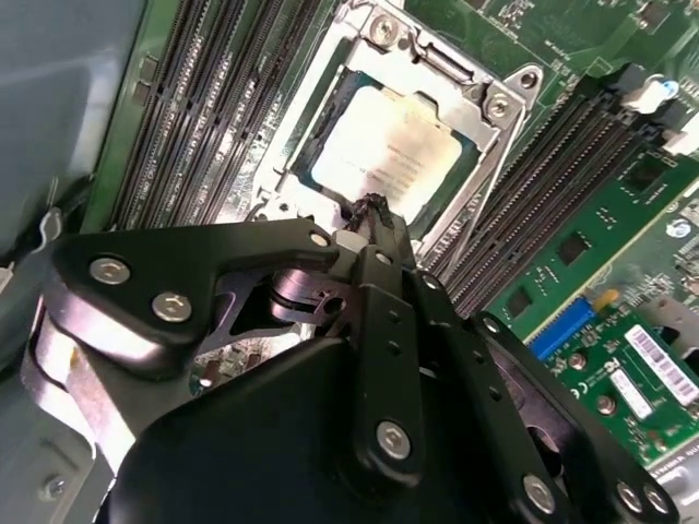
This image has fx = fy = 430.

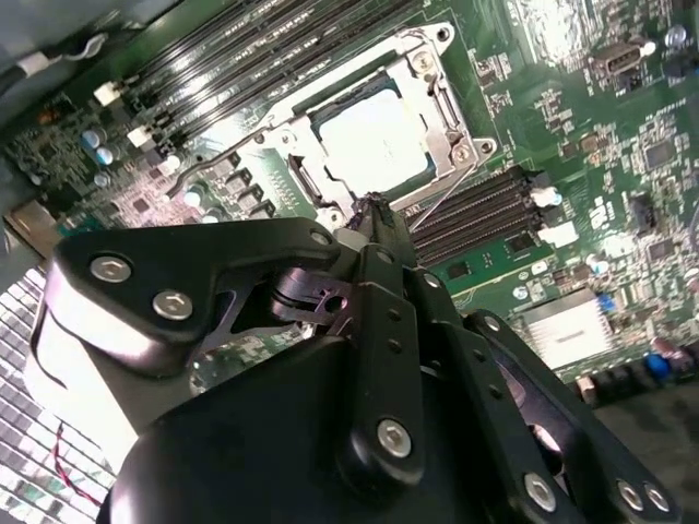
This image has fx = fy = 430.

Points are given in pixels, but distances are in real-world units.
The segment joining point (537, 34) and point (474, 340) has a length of 6.0 in.
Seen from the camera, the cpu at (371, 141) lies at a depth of 7.9 in.
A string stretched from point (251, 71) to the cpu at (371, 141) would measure 2.4 in.
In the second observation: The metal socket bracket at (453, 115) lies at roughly 7.7 in from the camera.
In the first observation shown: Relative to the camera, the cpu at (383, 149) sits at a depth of 5.9 in.
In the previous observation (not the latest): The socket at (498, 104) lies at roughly 5.8 in from the camera.
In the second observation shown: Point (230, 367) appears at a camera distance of 11.1 in.
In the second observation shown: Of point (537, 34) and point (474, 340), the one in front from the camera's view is point (474, 340).
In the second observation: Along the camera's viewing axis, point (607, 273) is 9.8 in out.
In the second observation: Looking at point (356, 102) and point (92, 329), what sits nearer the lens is point (92, 329).
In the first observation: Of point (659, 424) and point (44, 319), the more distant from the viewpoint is point (659, 424).
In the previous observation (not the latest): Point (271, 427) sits 2.6 in from the camera.
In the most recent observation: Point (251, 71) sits 7.5 in from the camera.
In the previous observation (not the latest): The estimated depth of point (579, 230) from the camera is 6.4 in.
